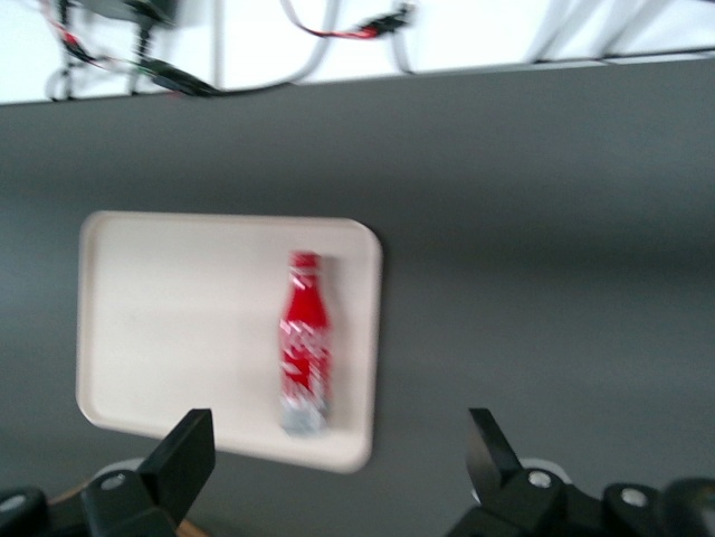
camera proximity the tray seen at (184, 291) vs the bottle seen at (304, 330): bottle
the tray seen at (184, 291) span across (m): 0.272
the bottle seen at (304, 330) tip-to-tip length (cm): 19.4
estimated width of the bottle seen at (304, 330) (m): 0.048
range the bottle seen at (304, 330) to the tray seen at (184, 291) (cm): 17.4
